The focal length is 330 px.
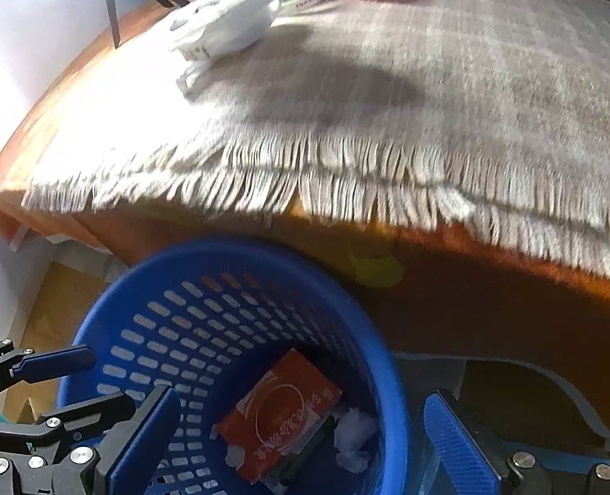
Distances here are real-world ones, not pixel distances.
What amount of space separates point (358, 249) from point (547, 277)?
0.264 ft

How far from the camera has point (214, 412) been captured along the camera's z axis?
0.347 metres

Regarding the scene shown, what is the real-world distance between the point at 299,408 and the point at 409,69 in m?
0.326

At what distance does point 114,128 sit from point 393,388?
0.274 m

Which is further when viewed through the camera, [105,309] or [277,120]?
[105,309]

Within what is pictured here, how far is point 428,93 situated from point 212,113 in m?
0.125

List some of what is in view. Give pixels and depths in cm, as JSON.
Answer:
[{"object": "white plastic bag", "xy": [228, 26], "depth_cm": 19.2}, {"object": "fringed grey cover", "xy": [485, 85], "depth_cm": 14.6}]

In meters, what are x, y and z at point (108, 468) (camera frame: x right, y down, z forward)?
(-0.049, 0.052, 0.056)

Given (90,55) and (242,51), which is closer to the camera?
(242,51)

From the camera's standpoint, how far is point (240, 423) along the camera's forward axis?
32.7 centimetres

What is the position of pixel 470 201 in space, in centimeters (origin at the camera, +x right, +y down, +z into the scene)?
(6.4, -2.0, 11.8)

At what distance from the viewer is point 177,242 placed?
0.735 ft

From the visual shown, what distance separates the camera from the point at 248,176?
0.154 metres

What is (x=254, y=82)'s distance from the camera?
0.191 metres

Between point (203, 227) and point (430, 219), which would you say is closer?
point (430, 219)

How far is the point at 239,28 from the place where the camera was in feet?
0.644

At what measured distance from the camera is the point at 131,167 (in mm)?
187

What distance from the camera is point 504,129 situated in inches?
5.16
